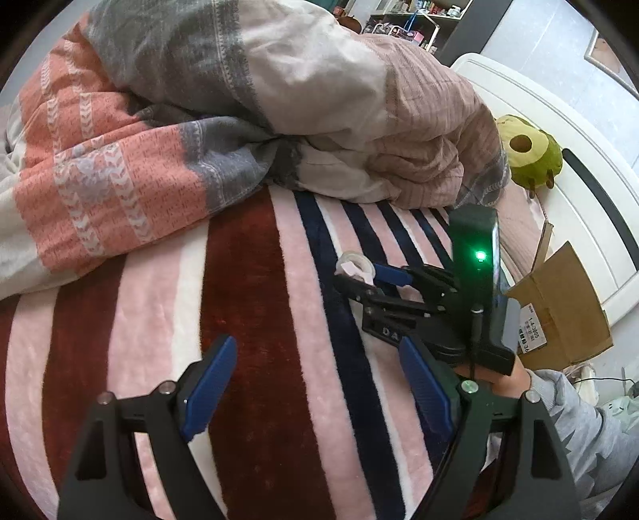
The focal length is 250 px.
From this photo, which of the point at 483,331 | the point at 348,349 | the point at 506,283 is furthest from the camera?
the point at 506,283

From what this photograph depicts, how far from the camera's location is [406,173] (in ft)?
1.108

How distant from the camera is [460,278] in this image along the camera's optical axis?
0.136 m

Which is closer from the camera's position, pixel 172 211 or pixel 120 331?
pixel 120 331

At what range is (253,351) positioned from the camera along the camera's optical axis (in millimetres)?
169

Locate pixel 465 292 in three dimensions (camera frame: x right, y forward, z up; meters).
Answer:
(0.094, 0.136, -0.014)

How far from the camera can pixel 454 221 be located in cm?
12.7

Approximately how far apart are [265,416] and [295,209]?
230 mm

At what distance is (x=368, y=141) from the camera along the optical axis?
280 millimetres

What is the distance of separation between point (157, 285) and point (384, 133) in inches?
11.24

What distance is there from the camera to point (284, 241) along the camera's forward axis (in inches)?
9.75

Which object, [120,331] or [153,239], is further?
[153,239]

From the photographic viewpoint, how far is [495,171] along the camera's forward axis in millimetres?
386

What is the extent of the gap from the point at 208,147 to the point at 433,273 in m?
0.257

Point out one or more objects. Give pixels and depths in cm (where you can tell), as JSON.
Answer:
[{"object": "cardboard box", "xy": [559, 303]}, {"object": "green plush toy", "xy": [531, 153]}, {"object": "puffy quilt", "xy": [223, 103], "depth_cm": 19.3}, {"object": "striped blanket", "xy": [247, 280], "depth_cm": 20.3}]

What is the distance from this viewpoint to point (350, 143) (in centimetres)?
27.4

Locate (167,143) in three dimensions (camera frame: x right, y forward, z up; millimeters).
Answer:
(-120, 148, 100)

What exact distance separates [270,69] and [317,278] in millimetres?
209
